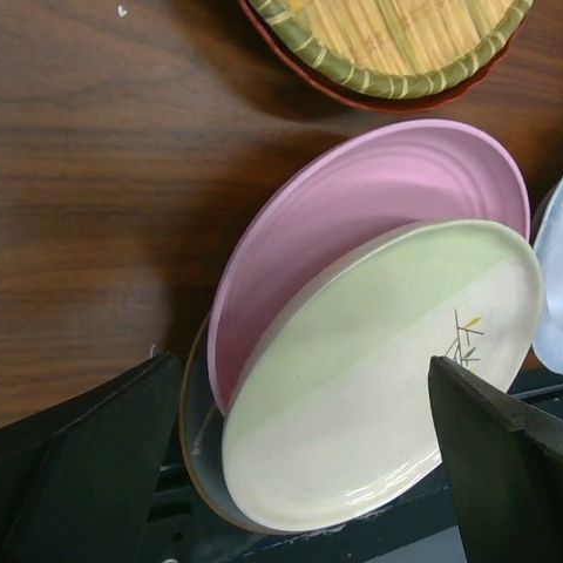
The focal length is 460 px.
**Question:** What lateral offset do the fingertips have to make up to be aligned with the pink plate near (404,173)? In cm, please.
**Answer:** Maybe 4.6cm right.

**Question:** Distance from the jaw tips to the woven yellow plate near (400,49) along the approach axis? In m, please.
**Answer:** Close to 0.130m.

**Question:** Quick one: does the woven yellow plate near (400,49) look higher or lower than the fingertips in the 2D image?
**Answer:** In the 2D image, the woven yellow plate near (400,49) appears higher than the fingertips.

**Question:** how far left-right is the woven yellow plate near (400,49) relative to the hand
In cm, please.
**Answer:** Should be 4.1cm right.

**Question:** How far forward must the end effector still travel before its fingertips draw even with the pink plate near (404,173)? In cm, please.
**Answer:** Around 10.9cm forward.

